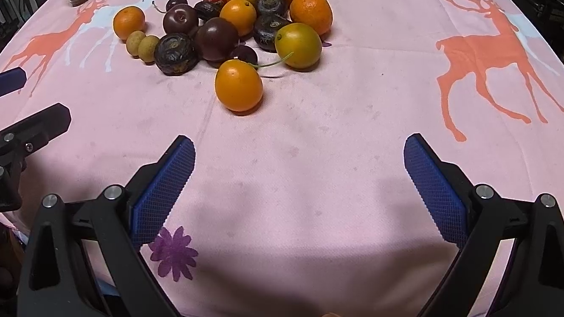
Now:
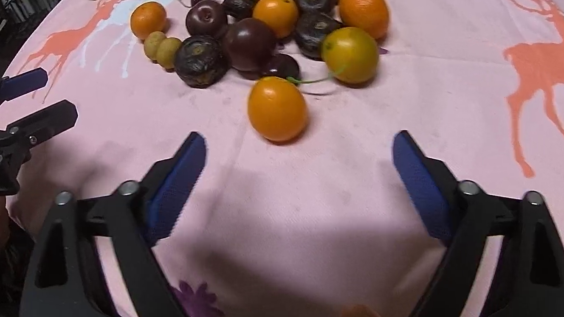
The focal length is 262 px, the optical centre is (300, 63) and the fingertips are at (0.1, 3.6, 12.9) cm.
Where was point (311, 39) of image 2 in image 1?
[267, 34]
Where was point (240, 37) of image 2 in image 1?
[209, 33]
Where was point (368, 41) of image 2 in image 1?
[312, 34]
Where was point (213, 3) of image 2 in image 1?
[187, 6]
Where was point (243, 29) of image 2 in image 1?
[212, 26]
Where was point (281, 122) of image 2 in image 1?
[241, 95]
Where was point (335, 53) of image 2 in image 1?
[284, 42]
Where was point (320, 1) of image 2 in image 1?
[275, 6]
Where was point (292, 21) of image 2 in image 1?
[252, 21]
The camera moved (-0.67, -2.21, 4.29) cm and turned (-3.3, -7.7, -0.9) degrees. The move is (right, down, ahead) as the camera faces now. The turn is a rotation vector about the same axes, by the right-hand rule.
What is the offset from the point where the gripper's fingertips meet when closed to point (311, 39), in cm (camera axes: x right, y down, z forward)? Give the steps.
Same point in image 1: (267, 34)
Lens distortion: small
With the camera's turn undone = (267, 34) rotated by (3.3, 7.7, 0.9) degrees = (303, 19)
Parallax in y = 19 − 39 = -20 px
Pixels from centre = 19 − 63 = -44 px
Depth = (focal length × move down − pixels from centre × move ahead) / parallax = (262 × (-2.21) − (-44) × 4.29) / (-20) = (-579.02 − (-188.76)) / (-20) = -390.26 / (-20) = 19.5 cm
Right of the camera = (x − centre x) × depth / focal length = (311 − 300) × 19.5 / 262 = 0.8 cm
Down from the camera = (y − centre y) × depth / focal length = (39 − 63) × 19.5 / 262 = -1.8 cm
Offset = (right, down, depth) − fingertips = (0.8, -1.8, 19.5) − (0.1, 3.6, 12.9) = (0.7, -5.4, 6.6) cm
Is that point where the fingertips would close? no
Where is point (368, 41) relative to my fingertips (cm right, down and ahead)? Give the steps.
Same point in image 1: (312, 34)
Lens distortion: small
With the camera's turn undone = (312, 34) rotated by (3.3, 7.7, 0.9) degrees = (349, 18)
Parallax in y = 18 − 41 = -23 px
Pixels from centre = 18 − 63 = -45 px
Depth = (focal length × move down − pixels from centre × move ahead) / parallax = (262 × (-2.21) − (-45) × 4.29) / (-23) = (-579.02 − (-193.05)) / (-23) = -385.97 / (-23) = 16.8 cm
Right of the camera ≈ 4.5 cm
Down from the camera ≈ -1.5 cm
Offset = (right, down, depth) − fingertips = (4.5, -1.5, 16.8) − (0.1, 3.6, 12.9) = (4.4, -5.1, 3.9) cm
Is that point where the fingertips would close? no
